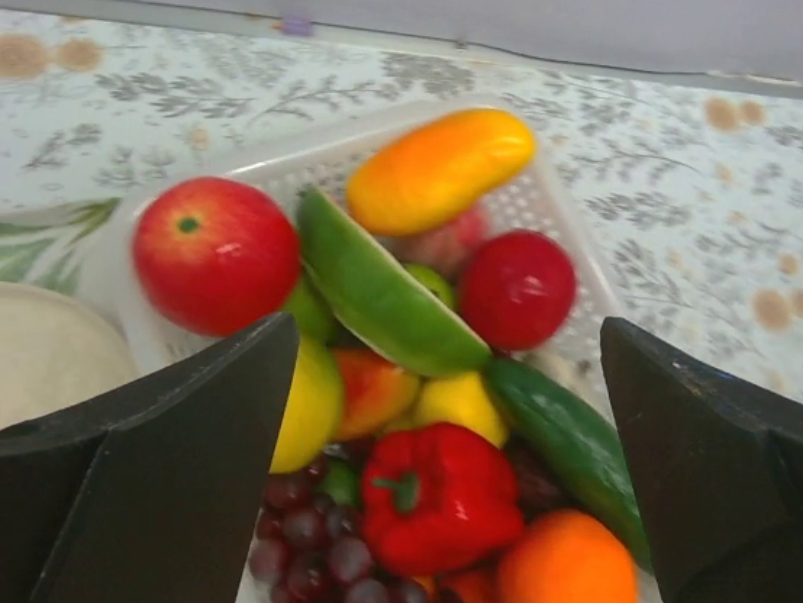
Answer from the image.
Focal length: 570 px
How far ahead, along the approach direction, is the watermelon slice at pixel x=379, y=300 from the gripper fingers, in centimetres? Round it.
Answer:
I'd say 9 centimetres.
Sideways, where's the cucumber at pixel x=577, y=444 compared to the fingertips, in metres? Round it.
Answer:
0.07 metres to the right, roughly.
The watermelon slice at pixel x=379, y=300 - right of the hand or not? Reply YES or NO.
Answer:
NO
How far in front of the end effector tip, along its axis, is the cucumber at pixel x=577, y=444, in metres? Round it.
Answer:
0.04 metres or so.
